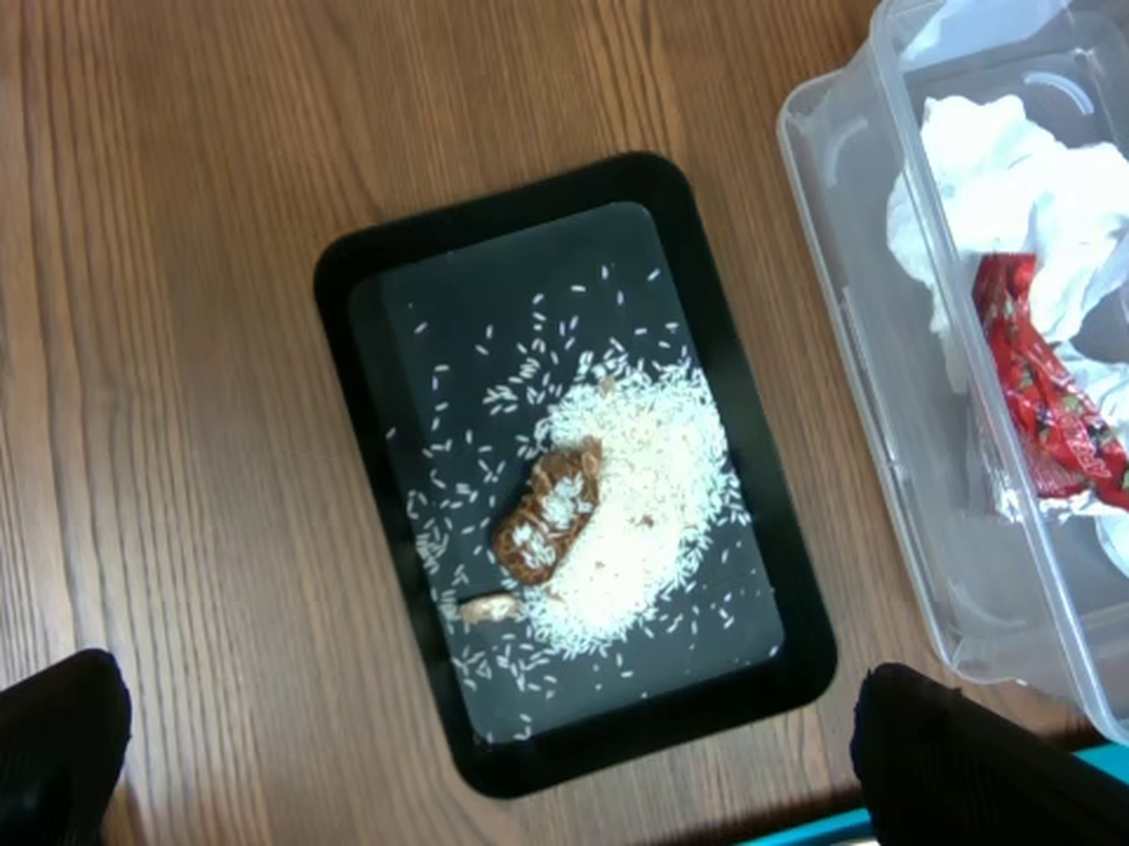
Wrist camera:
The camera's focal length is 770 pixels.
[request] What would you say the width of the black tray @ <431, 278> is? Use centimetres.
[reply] 19.9 cm wide.
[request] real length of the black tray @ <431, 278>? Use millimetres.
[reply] Around 287 mm, longest side.
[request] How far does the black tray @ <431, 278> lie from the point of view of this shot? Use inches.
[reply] Somewhere near 15.6 in.
